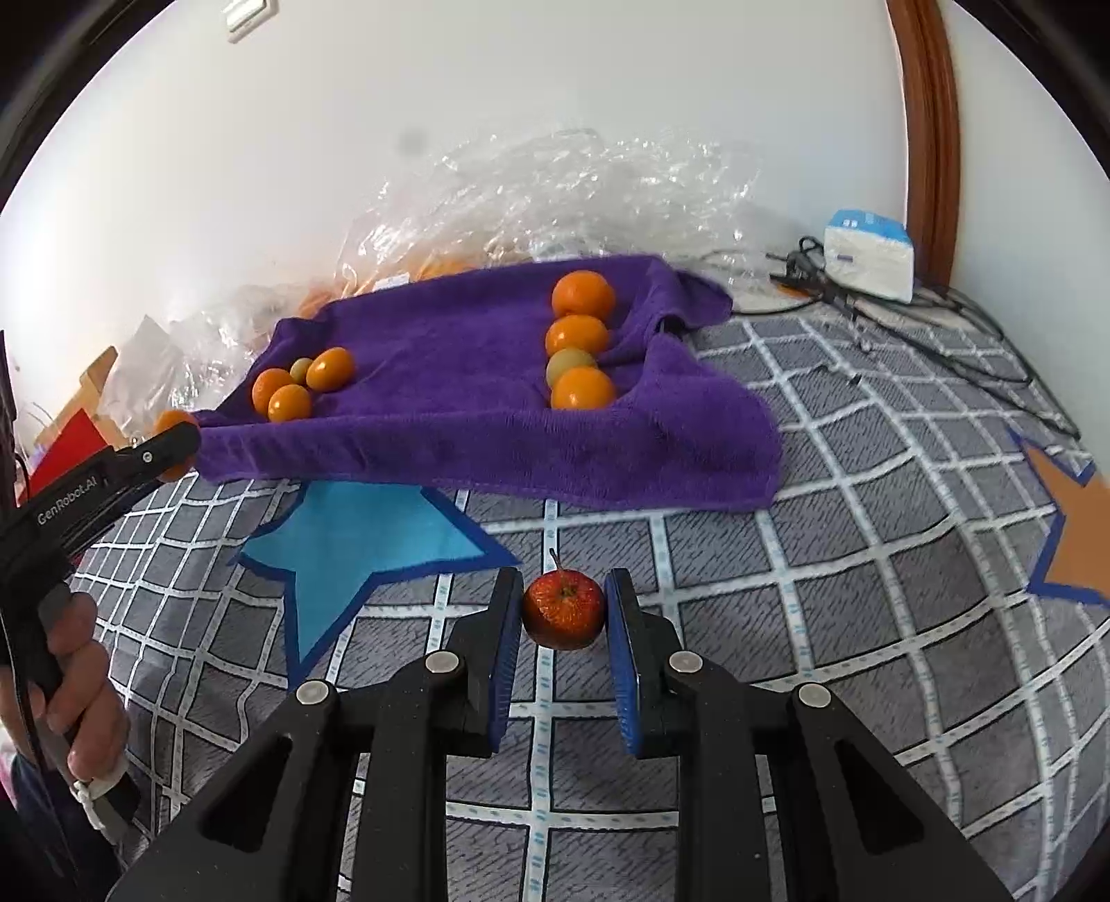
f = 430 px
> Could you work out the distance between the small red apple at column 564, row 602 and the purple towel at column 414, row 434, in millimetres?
116 millimetres
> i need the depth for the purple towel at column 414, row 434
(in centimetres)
18.5 centimetres
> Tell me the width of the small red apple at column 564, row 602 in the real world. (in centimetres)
2.2 centimetres
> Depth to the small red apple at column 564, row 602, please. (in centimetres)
10.6 centimetres
